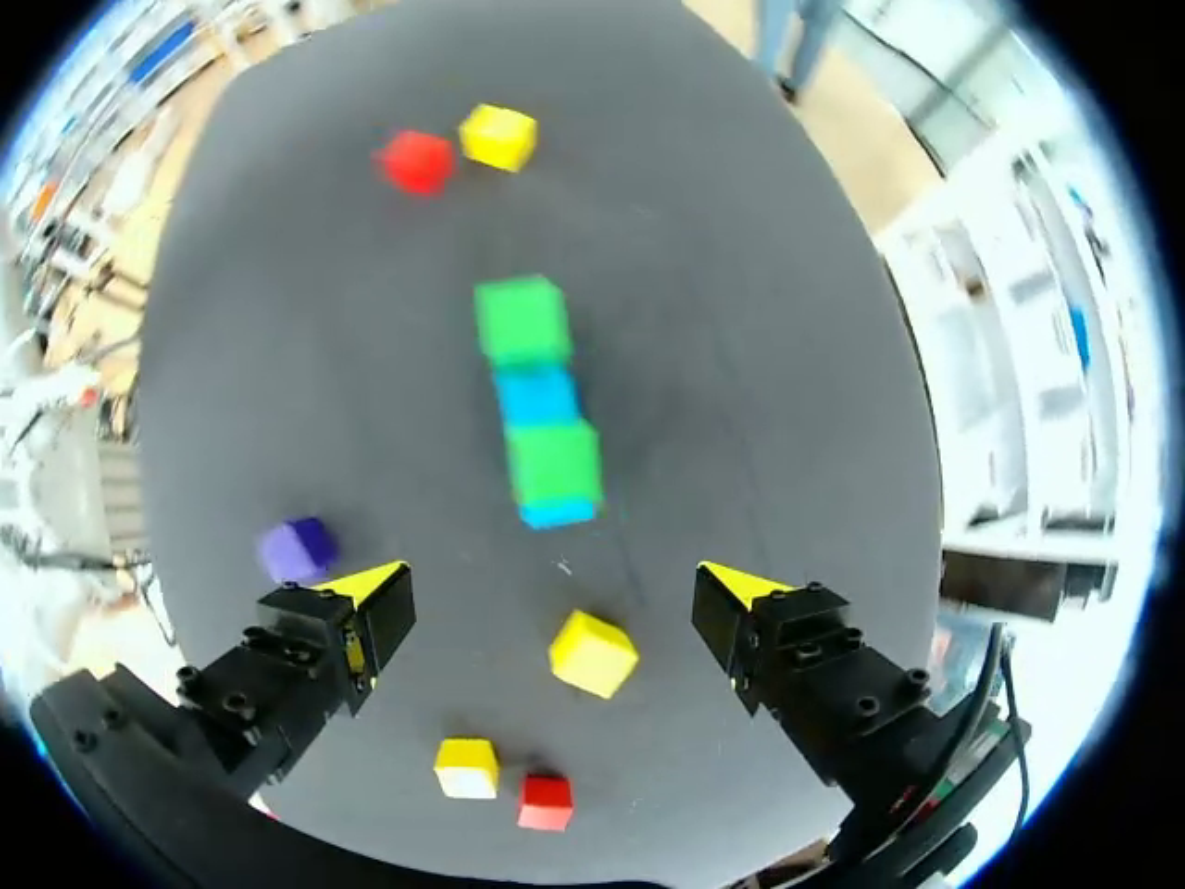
Input: Is the green cube seen at x=552, y=458 more than 0.01 m in width? (yes/no)
Output: yes
Input: Can you measure the small yellow cube seen at x=467, y=760 to the purple cube seen at x=299, y=550 in metres?
Output: about 0.151 m
Input: Estimate the distance between the camera and the green cube seen at x=552, y=458. Use metres.
Output: about 0.145 m
